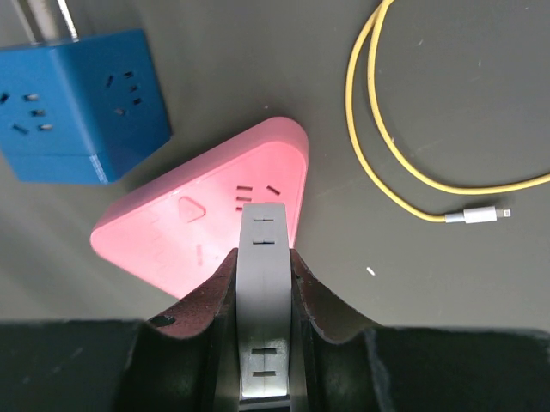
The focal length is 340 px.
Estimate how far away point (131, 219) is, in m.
0.18
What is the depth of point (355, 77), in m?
0.16
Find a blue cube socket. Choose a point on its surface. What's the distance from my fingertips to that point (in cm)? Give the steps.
Where the fingertips would meet: at (266, 254), depth ~ 14.9 cm
Blue cube socket: at (82, 113), depth ~ 13.6 cm
Forward = object depth - fingertip depth = 13.6 - 14.9 = -1.3 cm
Right of the fingertips ~ -7.5 cm
Down from the fingertips ~ -5.9 cm
Straight-line distance = sqrt(forward**2 + right**2 + down**2) = sqrt((-1.3)**2 + (-7.5)**2 + (-5.9)**2) = 9.6 cm
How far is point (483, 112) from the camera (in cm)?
15.2
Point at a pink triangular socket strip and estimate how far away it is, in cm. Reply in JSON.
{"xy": [170, 231], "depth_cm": 18.3}
